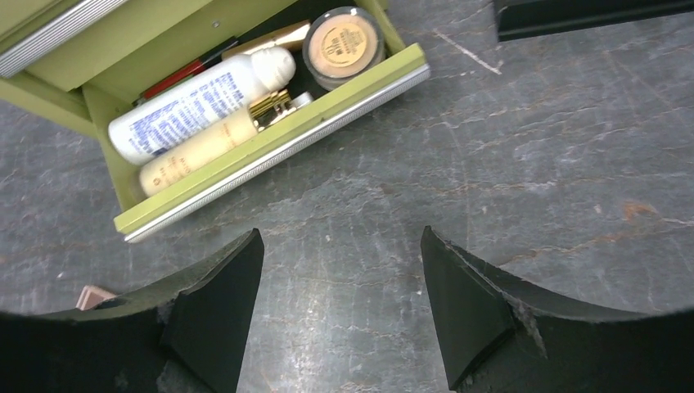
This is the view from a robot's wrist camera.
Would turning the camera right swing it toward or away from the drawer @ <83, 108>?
away from
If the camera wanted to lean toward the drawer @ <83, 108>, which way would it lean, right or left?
left
